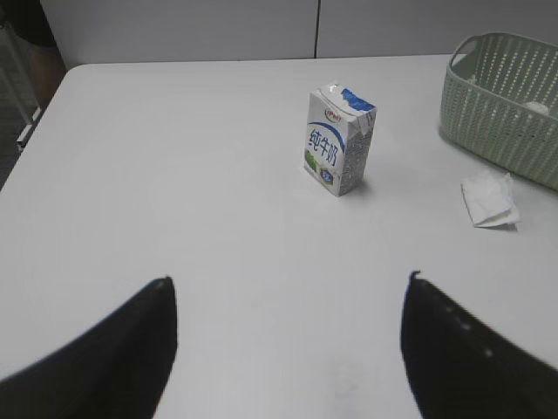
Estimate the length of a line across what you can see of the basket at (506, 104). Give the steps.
True size ~ 17.5 cm
Edges: (498, 32), (498, 166)
Size in the image = 166 - 32 = 134 px
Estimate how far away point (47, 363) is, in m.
0.077
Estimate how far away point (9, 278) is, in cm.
40.7
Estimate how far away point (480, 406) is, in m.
0.077
